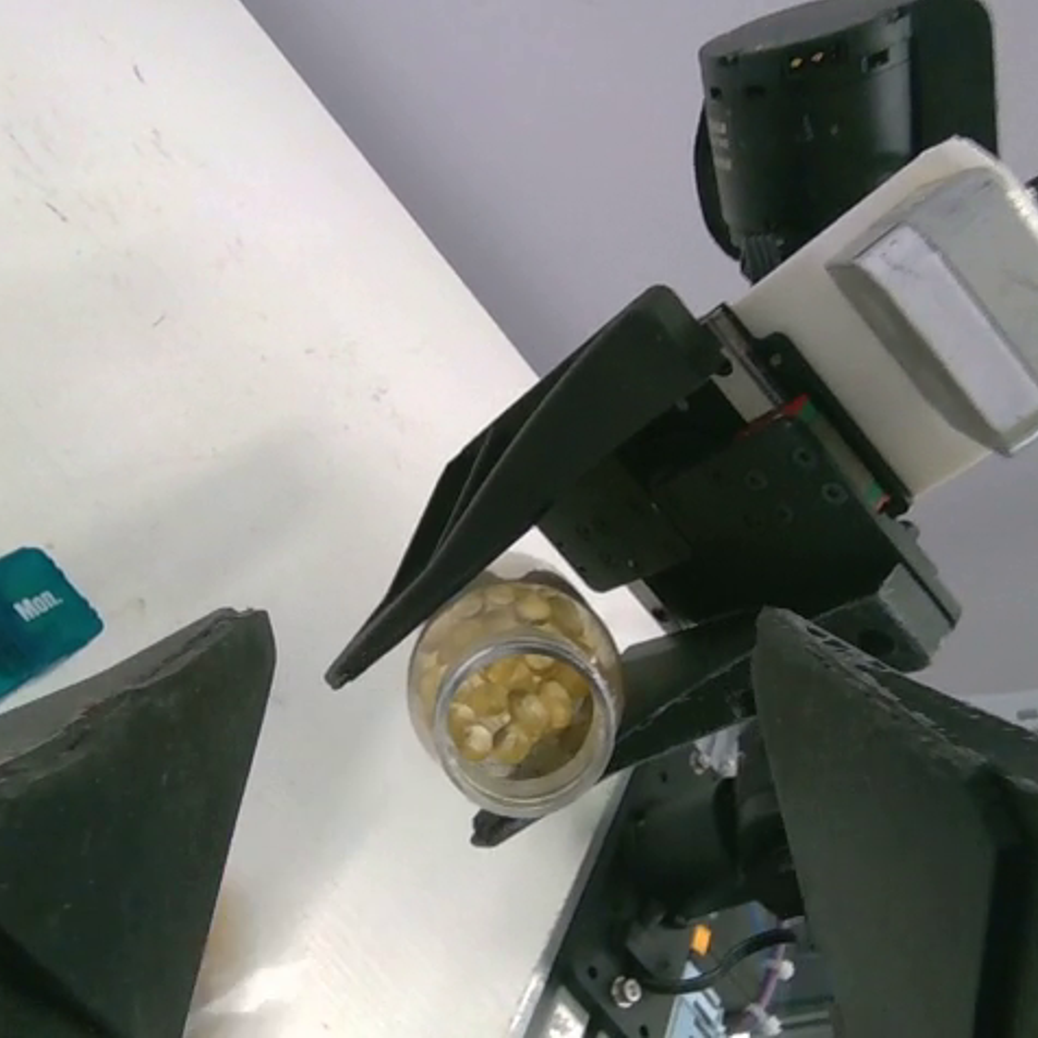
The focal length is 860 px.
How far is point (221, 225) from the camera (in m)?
0.486
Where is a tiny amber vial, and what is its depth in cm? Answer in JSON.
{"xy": [513, 666], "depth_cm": 17.0}
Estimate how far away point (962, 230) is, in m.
0.129
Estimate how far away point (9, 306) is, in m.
0.362
